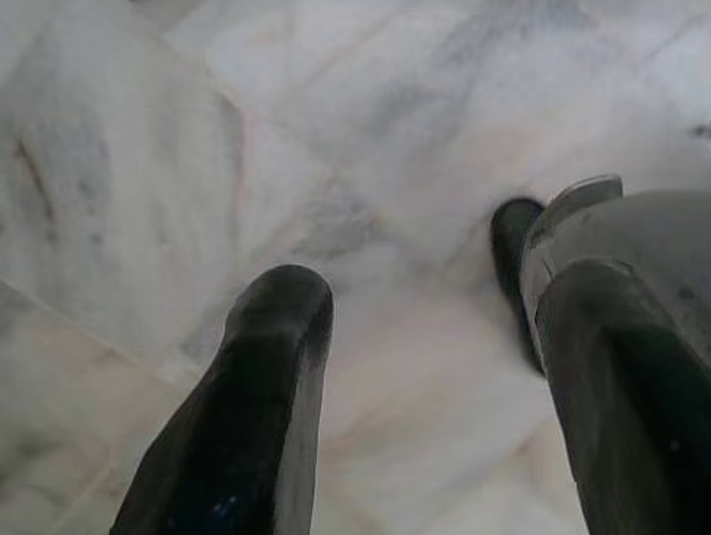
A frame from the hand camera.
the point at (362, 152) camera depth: 57.3cm
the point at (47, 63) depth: 59.0cm
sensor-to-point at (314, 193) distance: 58.5cm
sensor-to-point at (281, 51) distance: 56.3cm
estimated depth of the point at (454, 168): 56.5cm
